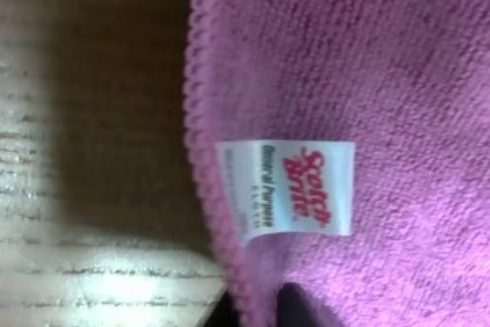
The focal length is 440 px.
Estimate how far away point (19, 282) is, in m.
0.094
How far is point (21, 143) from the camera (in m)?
0.084
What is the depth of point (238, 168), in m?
0.091
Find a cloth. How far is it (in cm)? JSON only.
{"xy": [455, 34], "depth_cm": 9.1}
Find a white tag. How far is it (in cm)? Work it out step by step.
Location: (287, 177)
Opposite edges: (285, 141), (289, 231)
Apparent size = sqrt((289 - 285)^2 + (231 - 141)^2) = 90 px
Actual size ≈ 2.1 cm
Distance from the camera = focal length * actual size / apparent size = 440 * 2.1 / 90 = 10.3 cm
